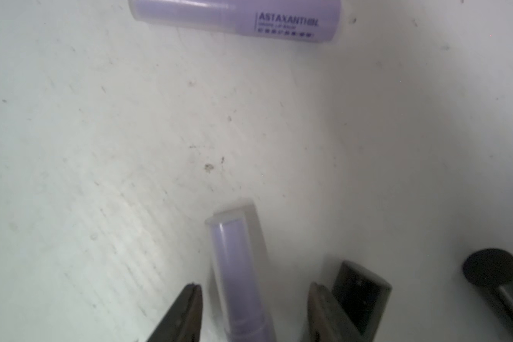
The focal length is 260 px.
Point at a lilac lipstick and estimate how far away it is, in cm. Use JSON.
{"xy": [242, 282], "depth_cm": 9.9}
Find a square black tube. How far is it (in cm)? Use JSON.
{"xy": [364, 293], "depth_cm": 9.9}
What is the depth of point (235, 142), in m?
0.11
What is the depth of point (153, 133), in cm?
10.8
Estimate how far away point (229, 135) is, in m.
0.11
